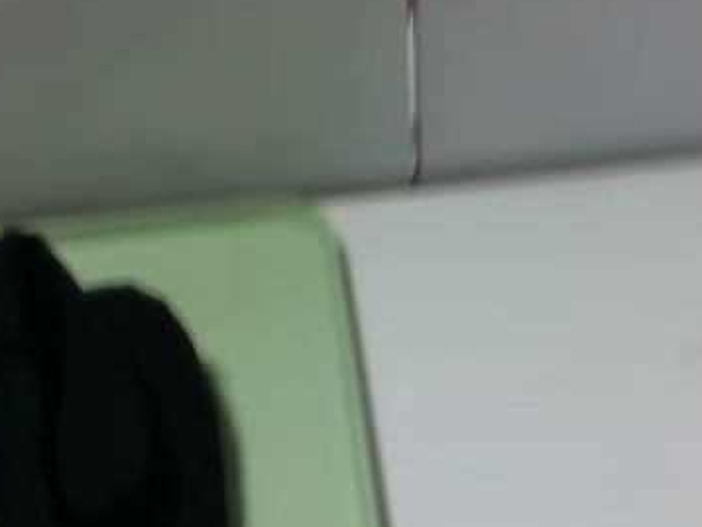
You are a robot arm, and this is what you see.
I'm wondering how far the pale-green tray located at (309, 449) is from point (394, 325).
8.0 centimeters
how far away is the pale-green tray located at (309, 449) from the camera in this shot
49.2 centimeters
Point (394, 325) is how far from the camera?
54.5 centimeters
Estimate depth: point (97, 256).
57.9 centimeters
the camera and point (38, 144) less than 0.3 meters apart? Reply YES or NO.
NO
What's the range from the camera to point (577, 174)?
61.6 centimeters
